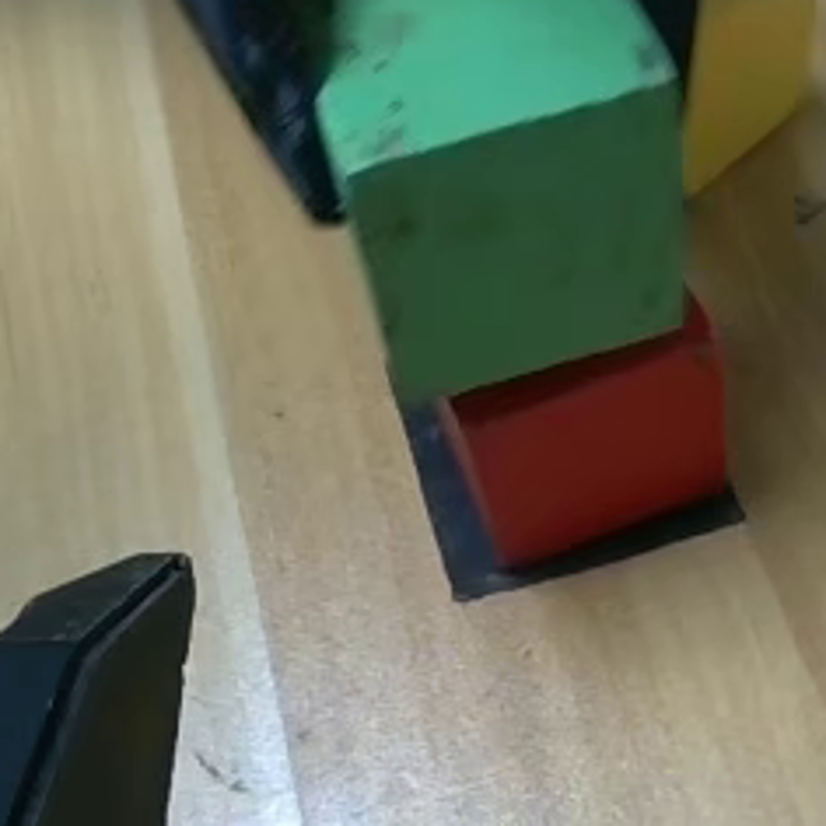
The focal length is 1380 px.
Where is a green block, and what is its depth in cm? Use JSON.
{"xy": [502, 113], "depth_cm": 15.8}
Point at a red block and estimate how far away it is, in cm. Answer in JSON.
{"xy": [586, 446], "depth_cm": 20.8}
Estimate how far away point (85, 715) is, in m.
0.10
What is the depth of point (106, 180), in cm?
28.9
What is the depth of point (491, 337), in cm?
18.0
